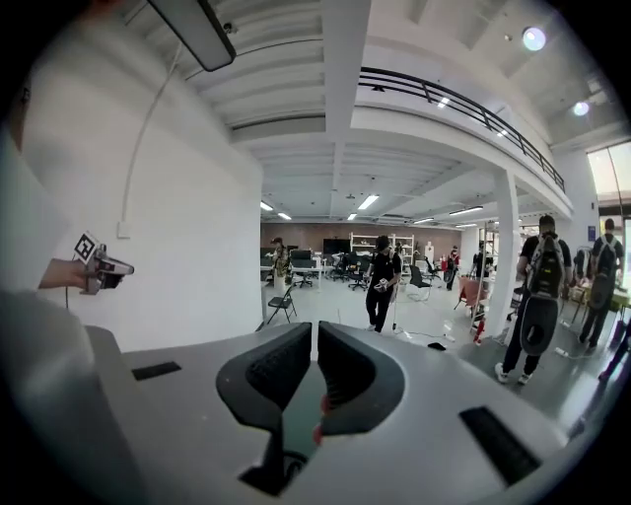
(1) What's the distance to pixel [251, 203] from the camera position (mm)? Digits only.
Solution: 2091
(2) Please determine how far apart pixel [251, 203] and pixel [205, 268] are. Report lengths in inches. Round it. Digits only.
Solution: 49
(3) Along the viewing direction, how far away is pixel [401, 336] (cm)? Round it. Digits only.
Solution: 210
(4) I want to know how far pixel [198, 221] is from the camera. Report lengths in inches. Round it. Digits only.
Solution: 44
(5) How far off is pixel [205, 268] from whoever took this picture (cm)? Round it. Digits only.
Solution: 122
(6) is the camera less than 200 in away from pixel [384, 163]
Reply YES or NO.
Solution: YES
